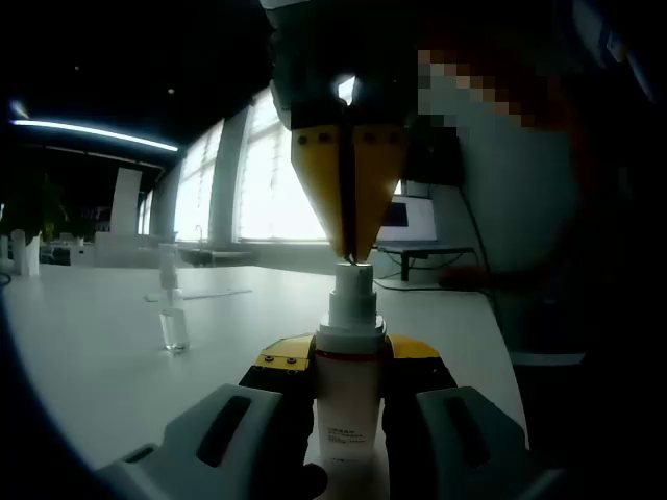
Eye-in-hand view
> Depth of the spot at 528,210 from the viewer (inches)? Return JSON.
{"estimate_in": 28.5}
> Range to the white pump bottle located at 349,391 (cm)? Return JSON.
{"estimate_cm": 7.7}
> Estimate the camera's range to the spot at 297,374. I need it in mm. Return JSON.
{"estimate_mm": 69}
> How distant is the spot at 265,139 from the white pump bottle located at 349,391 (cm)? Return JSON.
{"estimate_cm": 240.9}
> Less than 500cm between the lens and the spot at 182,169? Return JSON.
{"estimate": true}
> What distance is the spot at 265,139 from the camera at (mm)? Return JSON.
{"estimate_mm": 2055}
